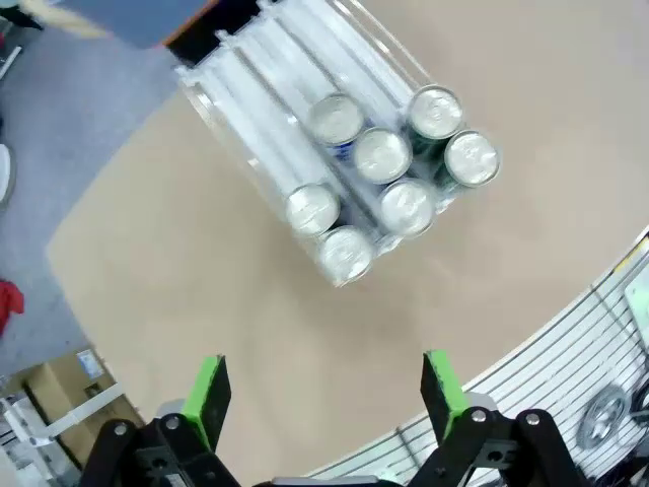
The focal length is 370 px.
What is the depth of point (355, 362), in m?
0.481
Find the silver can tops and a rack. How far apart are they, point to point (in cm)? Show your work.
Silver can tops: pixel (381, 153), depth: about 31.4 cm
Rack: pixel (267, 107), depth: about 46.5 cm
Gap across the image: about 16.7 cm
Depth gap = 46.5 - 31.4 = 15.1 cm
Total distance = sqrt(gap across the image^2 + depth gap^2) = sqrt(16.7^2 + 15.1^2) = 22.5 cm
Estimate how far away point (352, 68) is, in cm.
44.3
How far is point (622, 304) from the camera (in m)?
0.532
